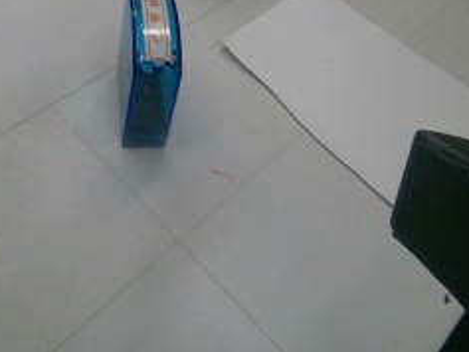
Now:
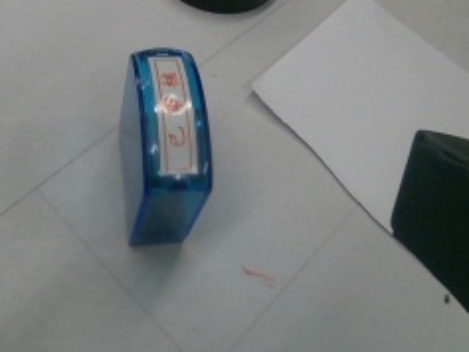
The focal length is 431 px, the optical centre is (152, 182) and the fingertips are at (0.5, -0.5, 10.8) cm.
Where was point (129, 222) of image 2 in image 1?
[122, 127]
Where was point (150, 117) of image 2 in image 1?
[140, 36]
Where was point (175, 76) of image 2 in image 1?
[157, 2]
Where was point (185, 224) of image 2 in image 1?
[164, 121]
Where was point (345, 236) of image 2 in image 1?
[293, 151]
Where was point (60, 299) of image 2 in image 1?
[67, 181]
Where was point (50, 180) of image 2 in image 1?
[62, 100]
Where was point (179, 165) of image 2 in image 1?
[158, 55]
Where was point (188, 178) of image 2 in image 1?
[165, 65]
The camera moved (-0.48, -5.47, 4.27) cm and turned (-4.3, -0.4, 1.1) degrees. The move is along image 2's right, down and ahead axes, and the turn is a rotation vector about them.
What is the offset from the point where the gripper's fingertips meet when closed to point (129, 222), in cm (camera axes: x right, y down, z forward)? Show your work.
Same point in image 1: (122, 127)
Lens distortion: small
Corrected for the turn = (122, 127) rotated by (4.3, 0.4, -1.1) degrees = (123, 94)
Shift in y = 94 - 222 = -128 px
Pixels from centre = 94 - 182 = -88 px
Depth = (focal length · move down - pixels from centre · move ahead) / shift = (431 · (-5.47) - (-88) · 4.27) / (-128) = (-2357.57 - (-375.76)) / (-128) = -1981.81 / (-128) = 15.5 cm
Right of the camera = (x - centre x) · depth / focal length = (129 - 152) · 15.5 / 431 = -0.8 cm
Down from the camera = (y - centre y) · depth / focal length = (222 - 182) · 15.5 / 431 = 1.4 cm
From the fingertips = (right, down, depth) - fingertips = (-0.8, 1.4, 15.5) - (0.5, -0.5, 10.8) = (-1.3, 1.9, 4.7) cm
Would the fingertips close on that exact spot? no
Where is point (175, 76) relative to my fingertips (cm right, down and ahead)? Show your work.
Same point in image 1: (157, 2)
Lens distortion: small
Corrected for the turn = (157, 2) rotated by (4.3, 0.4, -1.1) degrees = (156, -37)
Shift in y = -37 - 76 = -113 px
Pixels from centre = -37 - 182 = -219 px
Depth = (focal length · move down - pixels from centre · move ahead) / shift = (431 · (-5.47) - (-219) · 4.27) / (-113) = (-2357.57 - (-935.13)) / (-113) = -1422.44 / (-113) = 12.6 cm
Right of the camera = (x - centre x) · depth / focal length = (175 - 152) · 12.6 / 431 = 0.7 cm
Down from the camera = (y - centre y) · depth / focal length = (76 - 182) · 12.6 / 431 = -3.1 cm
From the fingertips = (right, down, depth) - fingertips = (0.7, -3.1, 12.6) - (0.5, -0.5, 10.8) = (0.2, -2.6, 1.8) cm
Would the fingertips close on that exact spot? no
